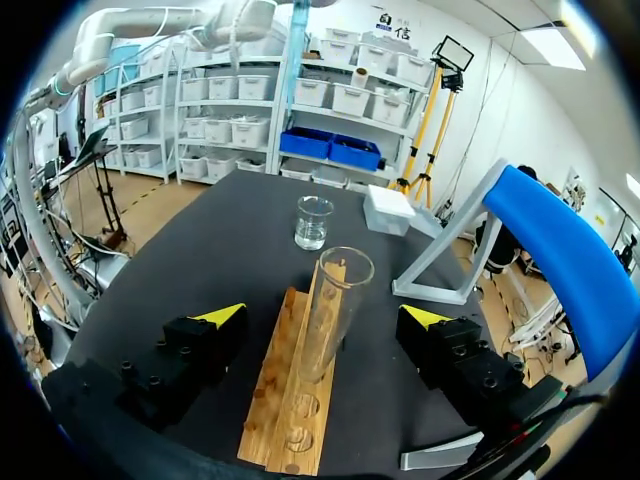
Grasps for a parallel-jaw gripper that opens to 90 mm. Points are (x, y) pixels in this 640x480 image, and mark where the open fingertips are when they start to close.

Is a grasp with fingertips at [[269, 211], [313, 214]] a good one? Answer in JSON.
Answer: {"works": false, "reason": "finger_hits_object"}

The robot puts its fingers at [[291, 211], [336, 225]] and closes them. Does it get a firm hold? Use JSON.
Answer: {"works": true}

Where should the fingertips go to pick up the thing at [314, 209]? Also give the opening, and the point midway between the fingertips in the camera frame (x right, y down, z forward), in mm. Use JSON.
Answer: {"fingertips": [[290, 215], [334, 223]], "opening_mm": 83, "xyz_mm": [-21, -26, 386]}

